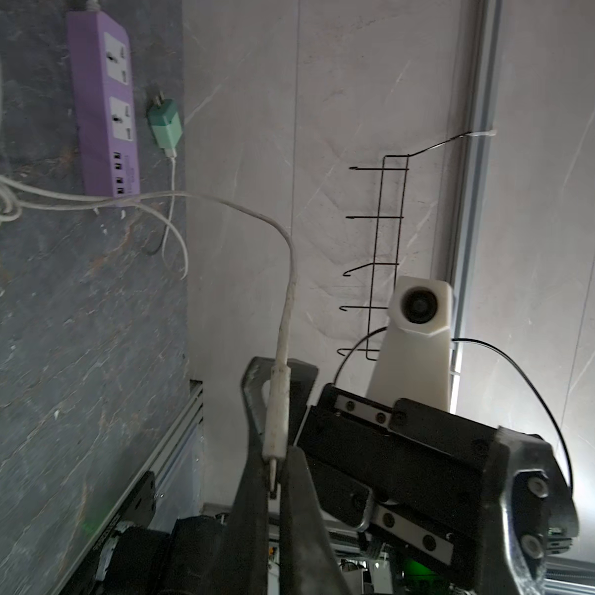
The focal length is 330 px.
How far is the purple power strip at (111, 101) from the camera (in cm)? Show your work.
Actual span ≈ 5.5 cm
Edges: (75, 105), (133, 100)
Apparent span = √((133 - 75)² + (105 - 100)²) = 58 px
Depth = focal length · actual span / apparent span = 330 · 5.5 / 58 = 31.3 cm
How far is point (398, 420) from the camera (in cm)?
16.7
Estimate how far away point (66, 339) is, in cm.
30.9
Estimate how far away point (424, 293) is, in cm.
19.9
